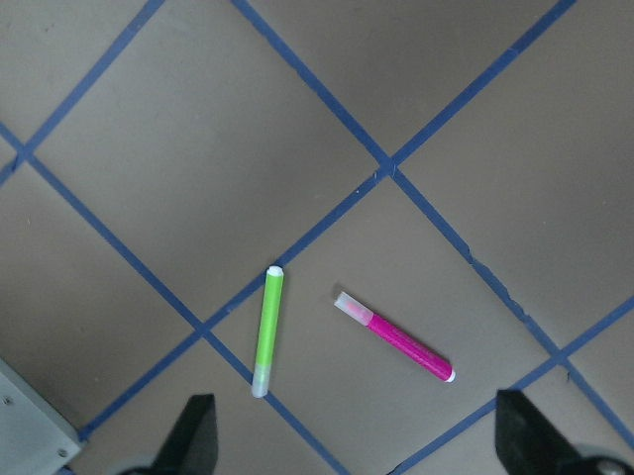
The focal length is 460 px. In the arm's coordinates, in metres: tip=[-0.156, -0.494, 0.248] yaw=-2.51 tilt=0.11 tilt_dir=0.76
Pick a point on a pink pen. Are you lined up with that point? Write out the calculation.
Pink pen: pixel (412, 348)
Where the gripper would land: (363, 265)
Gap right in the image: about 0.044 m
Gap up in the image: about -0.077 m
Image right, in the arm's axes = (cos(yaw), sin(yaw)) = (cos(-2.51), sin(-2.51)) = (-0.807, -0.590)
Image up, in the arm's axes = (-sin(yaw), cos(yaw)) = (0.590, -0.807)
Move = gap right * image right + gap up * image up = 0.044 * (-0.807, -0.590) + (-0.077) * (0.590, -0.807) = (-0.081, 0.036) m
Goal = tip + move = (-0.156, -0.494) + (-0.081, 0.036) = (-0.237, -0.458) m
Distance to move = sqrt((-0.081)^2 + 0.036^2) = 0.089 m
Lined up (within 0.02 m)? 0.089 >= 0.02, so no
